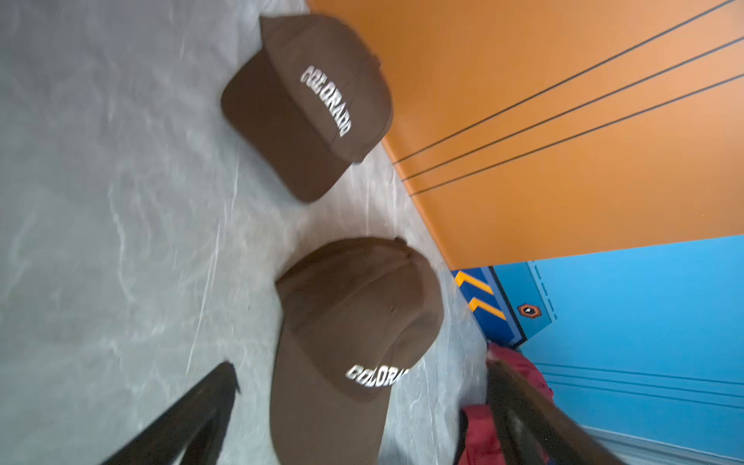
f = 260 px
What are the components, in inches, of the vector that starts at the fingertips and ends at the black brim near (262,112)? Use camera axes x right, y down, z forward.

-4.2, -6.5, 7.0

